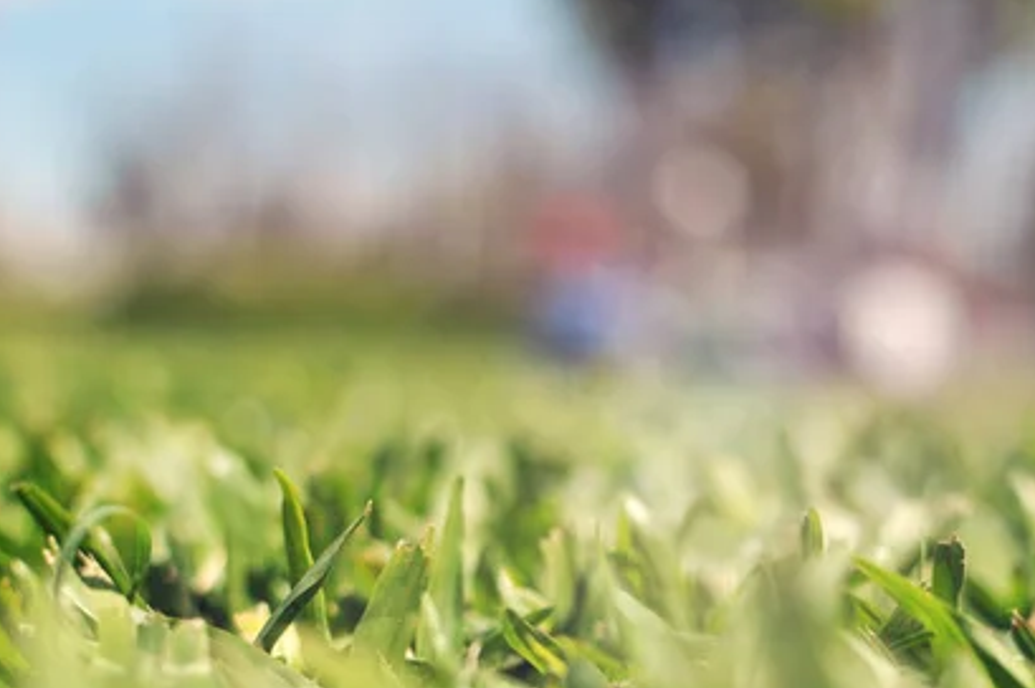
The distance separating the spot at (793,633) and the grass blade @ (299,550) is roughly 0.080 metres.
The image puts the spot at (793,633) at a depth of 0.400 metres.
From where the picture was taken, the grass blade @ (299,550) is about 0.415 metres away.
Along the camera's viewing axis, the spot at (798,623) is 0.400 metres out.
